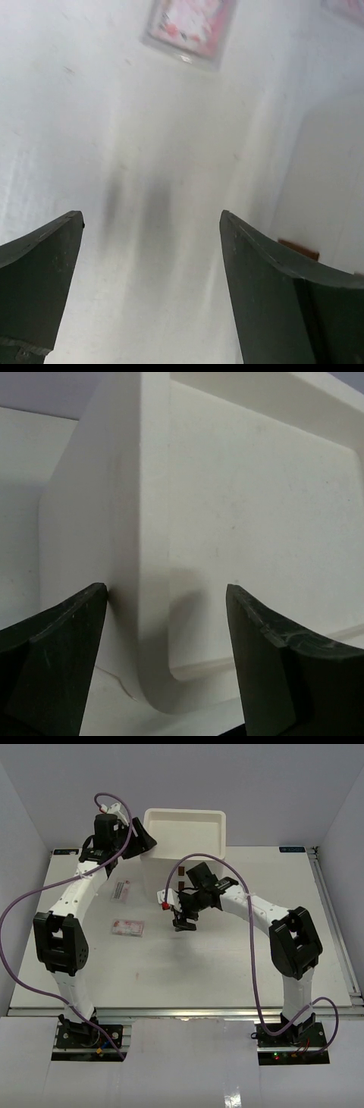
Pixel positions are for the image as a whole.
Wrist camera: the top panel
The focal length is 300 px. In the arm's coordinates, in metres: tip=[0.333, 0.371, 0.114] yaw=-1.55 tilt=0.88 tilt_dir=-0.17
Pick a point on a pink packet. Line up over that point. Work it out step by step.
Pink packet: pixel (190, 26)
Going straight down, the gripper lands at: (129, 204)
Offset right in the picture ≈ 0.047 m
Offset up in the picture ≈ 0.144 m
Picture right, in the arm's axes = (cos(yaw), sin(yaw)) = (cos(-1.55), sin(-1.55)) = (0.021, -1.000)
Picture up, in the arm's axes = (-sin(yaw), cos(yaw)) = (1.000, 0.021)
Move = offset right * picture right + offset up * picture up = 0.047 * (0.021, -1.000) + 0.144 * (1.000, 0.021) = (0.145, -0.044) m
Goal = tip + move = (0.333, 0.371) + (0.145, -0.044) = (0.478, 0.327) m
Distance to move = sqrt(0.145^2 + (-0.044)^2) = 0.152 m
Lined up to begin with (within 0.02 m)? 0.152 >= 0.02, so no
